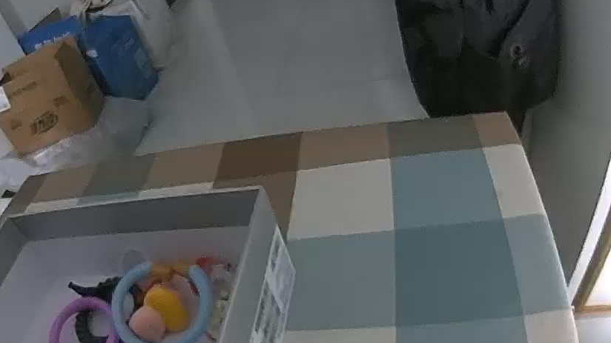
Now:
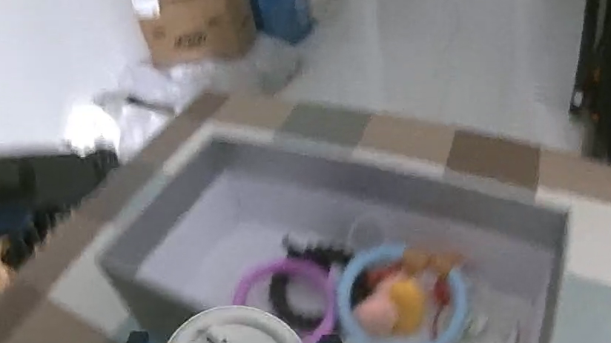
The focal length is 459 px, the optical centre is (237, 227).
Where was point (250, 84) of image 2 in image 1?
[107, 148]
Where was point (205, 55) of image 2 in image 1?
[61, 133]
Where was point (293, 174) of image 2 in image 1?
[67, 231]
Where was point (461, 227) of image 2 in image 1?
[194, 231]
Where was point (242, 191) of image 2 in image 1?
[46, 254]
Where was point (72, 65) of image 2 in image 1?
out of view
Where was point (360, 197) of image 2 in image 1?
[116, 233]
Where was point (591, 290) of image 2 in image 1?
[352, 244]
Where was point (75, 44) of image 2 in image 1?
out of view
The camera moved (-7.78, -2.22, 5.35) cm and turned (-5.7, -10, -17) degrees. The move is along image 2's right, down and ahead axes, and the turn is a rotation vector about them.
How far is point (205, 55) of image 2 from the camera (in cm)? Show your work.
Match in image 1: (61, 133)
Lens distortion: too large to triangulate
Depth by eye ≈ 111.5 cm
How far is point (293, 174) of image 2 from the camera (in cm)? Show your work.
Match in image 1: (67, 231)
Lens distortion: too large to triangulate
Depth by eye ≈ 22.9 cm
